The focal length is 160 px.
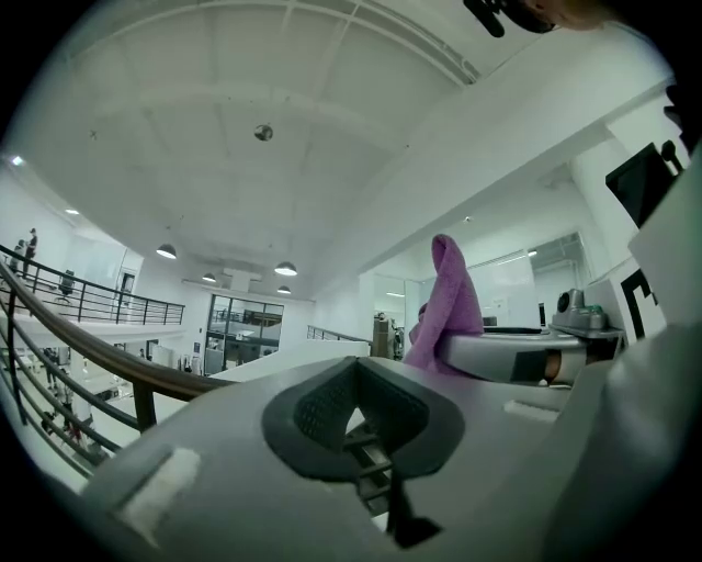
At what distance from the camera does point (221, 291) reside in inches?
237.62

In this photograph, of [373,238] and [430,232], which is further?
[373,238]

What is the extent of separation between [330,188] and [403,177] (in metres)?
1.561

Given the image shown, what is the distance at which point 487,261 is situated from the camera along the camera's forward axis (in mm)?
2401

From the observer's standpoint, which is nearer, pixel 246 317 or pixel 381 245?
pixel 381 245

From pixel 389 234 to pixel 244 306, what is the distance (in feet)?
24.298

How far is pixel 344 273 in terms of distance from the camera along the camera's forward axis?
10.849ft

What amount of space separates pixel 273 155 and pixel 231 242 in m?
3.696

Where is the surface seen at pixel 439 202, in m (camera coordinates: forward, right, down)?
(1.276, 0.756, -0.639)

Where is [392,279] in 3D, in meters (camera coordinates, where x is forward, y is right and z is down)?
(3.811, 0.934, 0.081)

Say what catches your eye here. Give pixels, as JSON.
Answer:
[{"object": "handrail", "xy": [65, 330]}, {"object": "cloth", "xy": [448, 295]}]

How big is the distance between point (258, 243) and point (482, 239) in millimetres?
5771

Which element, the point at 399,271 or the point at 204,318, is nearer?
the point at 399,271

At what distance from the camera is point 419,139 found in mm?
1579

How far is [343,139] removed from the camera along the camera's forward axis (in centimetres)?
201.3

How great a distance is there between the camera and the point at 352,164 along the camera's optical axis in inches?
95.28

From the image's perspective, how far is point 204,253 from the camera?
5.231 metres

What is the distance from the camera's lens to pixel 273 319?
7.037 meters
